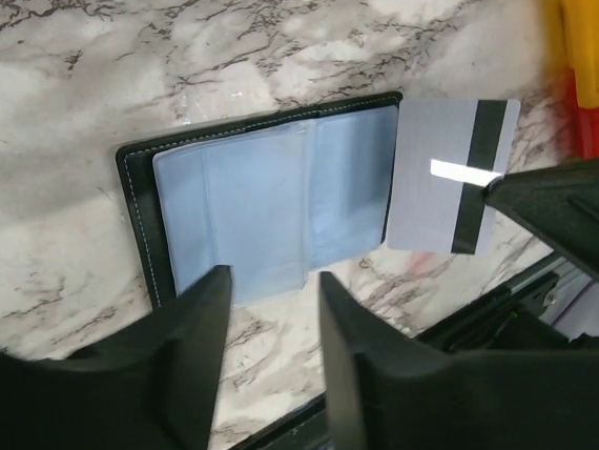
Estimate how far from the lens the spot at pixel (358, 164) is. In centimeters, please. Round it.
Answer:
23 cm
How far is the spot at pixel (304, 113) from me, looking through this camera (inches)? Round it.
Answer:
8 in
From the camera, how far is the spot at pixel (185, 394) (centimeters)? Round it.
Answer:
9 cm
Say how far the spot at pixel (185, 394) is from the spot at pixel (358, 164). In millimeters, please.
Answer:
174 mm
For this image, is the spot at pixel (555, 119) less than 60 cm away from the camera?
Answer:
yes
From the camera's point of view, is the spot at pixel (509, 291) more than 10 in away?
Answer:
yes
